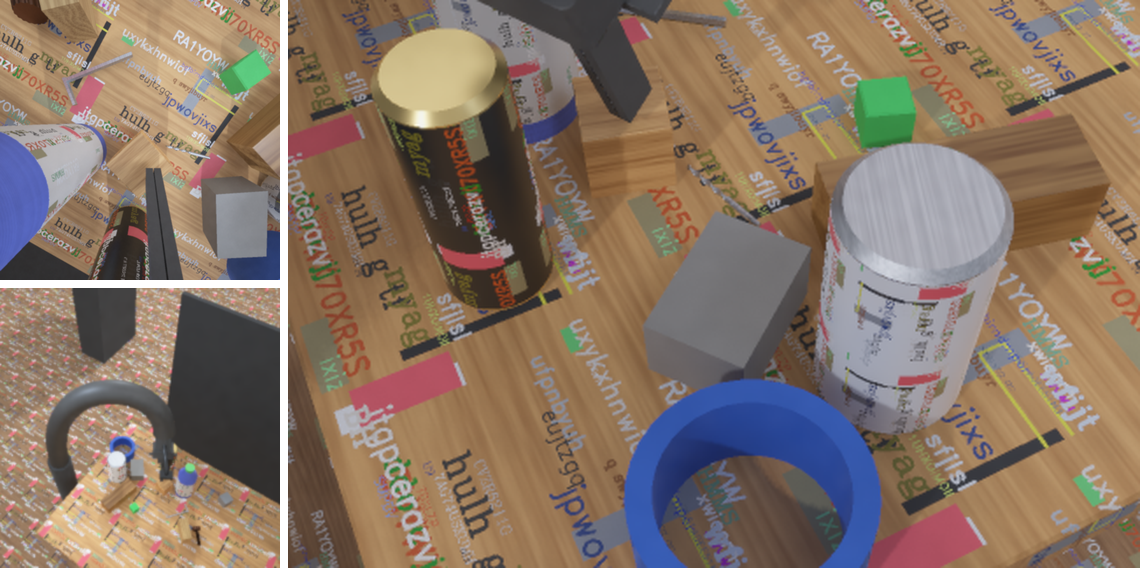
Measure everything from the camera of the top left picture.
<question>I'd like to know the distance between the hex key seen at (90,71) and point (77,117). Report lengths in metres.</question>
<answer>Straight line: 0.053 m.</answer>
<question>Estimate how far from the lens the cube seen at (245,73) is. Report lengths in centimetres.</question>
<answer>Around 13.0 cm.</answer>
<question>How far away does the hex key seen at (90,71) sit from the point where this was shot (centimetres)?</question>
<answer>Around 15.5 cm.</answer>
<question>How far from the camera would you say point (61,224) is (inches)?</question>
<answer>I'd estimate 7.3 in.</answer>
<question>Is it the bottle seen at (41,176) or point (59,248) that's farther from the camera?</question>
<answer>Point (59,248) is further.</answer>
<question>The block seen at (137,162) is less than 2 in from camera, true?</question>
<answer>No</answer>
